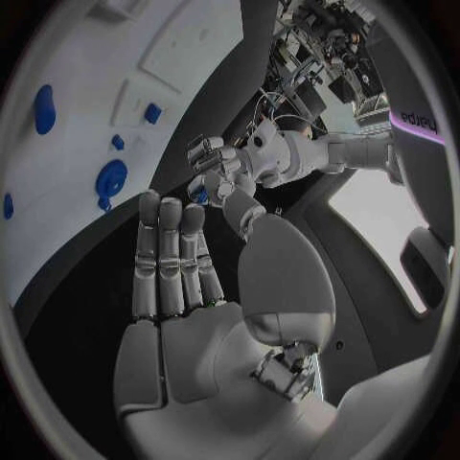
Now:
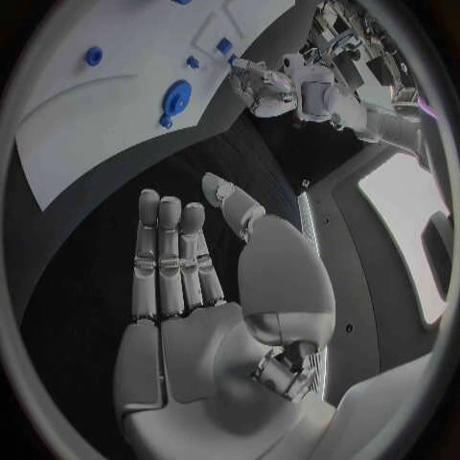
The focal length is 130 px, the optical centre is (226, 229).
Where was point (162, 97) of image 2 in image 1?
[94, 184]
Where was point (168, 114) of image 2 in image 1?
[104, 198]
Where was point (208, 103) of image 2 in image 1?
[157, 165]
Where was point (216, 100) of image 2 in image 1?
[166, 159]
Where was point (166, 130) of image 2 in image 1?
[110, 207]
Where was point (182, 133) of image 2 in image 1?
[133, 200]
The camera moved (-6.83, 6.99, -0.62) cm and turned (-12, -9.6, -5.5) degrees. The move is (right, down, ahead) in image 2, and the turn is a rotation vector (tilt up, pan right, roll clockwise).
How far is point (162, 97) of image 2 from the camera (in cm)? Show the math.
Same point in image 1: (94, 184)
Lens distortion: too large to triangulate
Depth by eye: about 15.5 cm
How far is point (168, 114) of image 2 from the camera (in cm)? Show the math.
Same point in image 1: (104, 198)
Lens distortion: too large to triangulate
Depth by eye: about 18.5 cm
